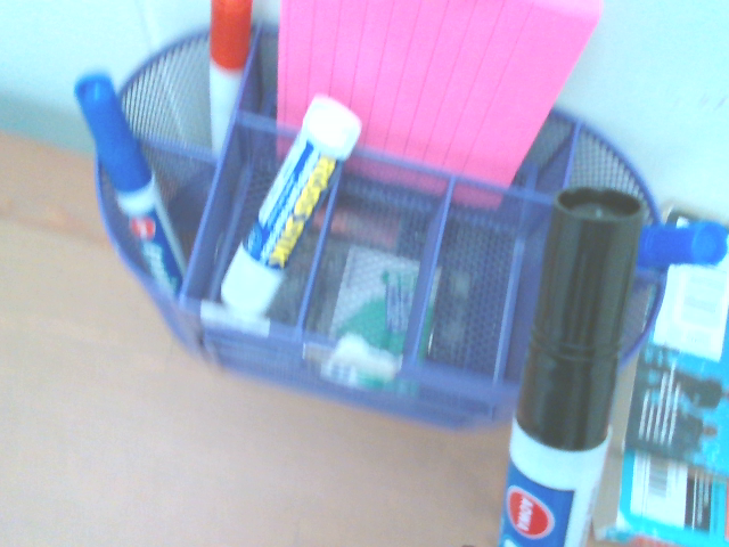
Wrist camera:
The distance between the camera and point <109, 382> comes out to 352 millimeters.
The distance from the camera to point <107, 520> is 332 millimeters.
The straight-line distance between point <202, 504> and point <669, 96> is 272 millimeters.
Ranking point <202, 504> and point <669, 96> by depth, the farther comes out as point <202, 504>.
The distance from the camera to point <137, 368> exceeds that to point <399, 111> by 106 millimeters.
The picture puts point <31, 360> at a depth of 352 millimeters.
